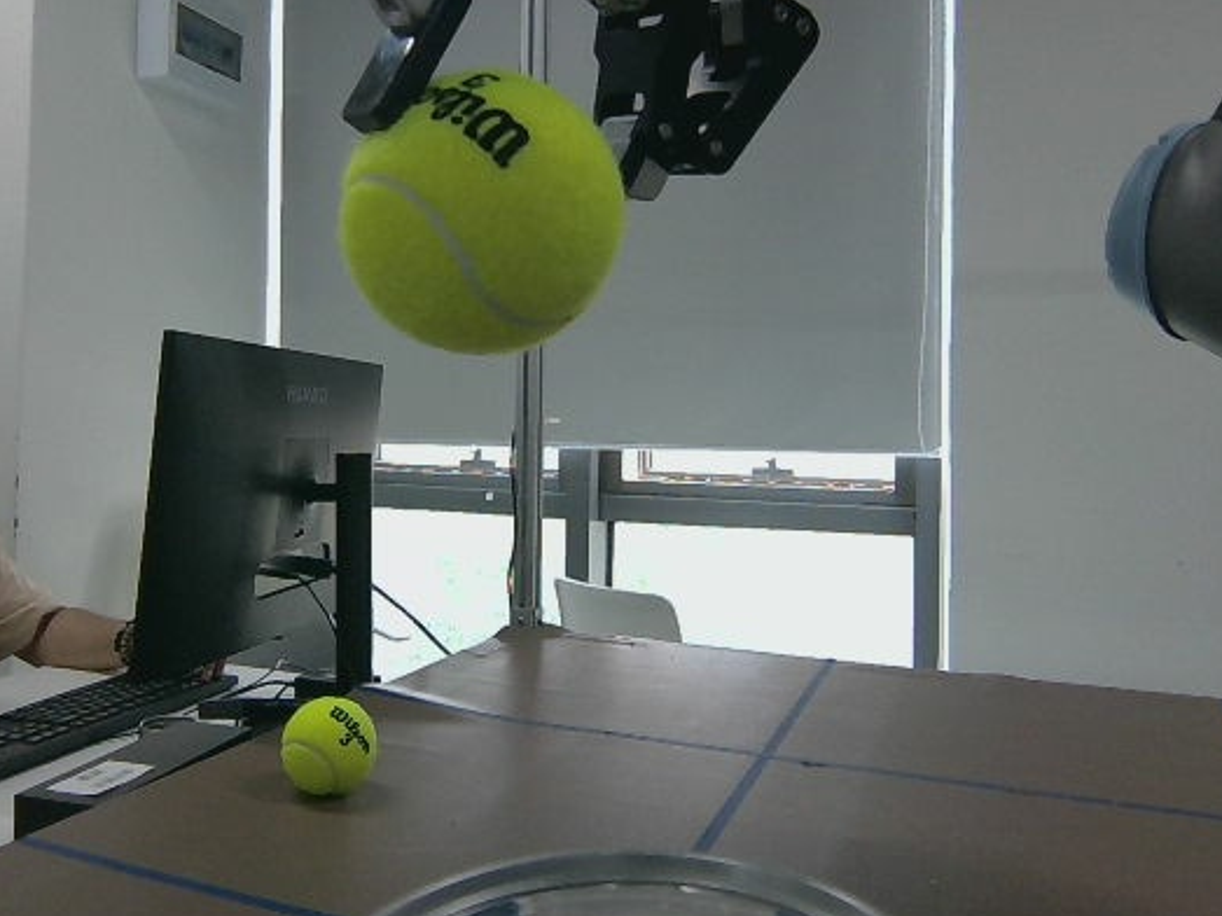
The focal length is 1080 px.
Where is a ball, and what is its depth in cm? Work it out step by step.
Pixel: (482, 206)
Opposite edges: (383, 315), (583, 115)
Size in the image = √((583 − 383)² + (315 − 115)²) = 283 px
Actual size ≈ 7.0 cm
Distance from the camera = focal length × actual size ÷ size in the image = 1080 × 7.0 ÷ 283 = 26.7 cm
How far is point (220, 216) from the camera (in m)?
2.742
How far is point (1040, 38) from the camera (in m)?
2.258
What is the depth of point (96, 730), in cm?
122.3
